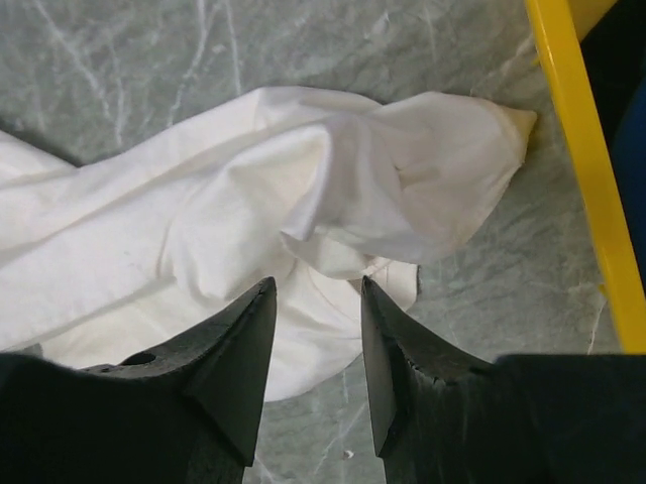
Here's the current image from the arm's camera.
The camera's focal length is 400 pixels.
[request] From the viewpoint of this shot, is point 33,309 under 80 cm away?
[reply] Yep.
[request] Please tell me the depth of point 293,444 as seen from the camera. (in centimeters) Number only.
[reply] 33.2
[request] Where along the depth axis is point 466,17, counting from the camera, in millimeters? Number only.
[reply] 208
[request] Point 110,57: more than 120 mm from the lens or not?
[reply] Yep.
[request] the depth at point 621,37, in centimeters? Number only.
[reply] 17.5
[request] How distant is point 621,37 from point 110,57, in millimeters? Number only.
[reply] 309
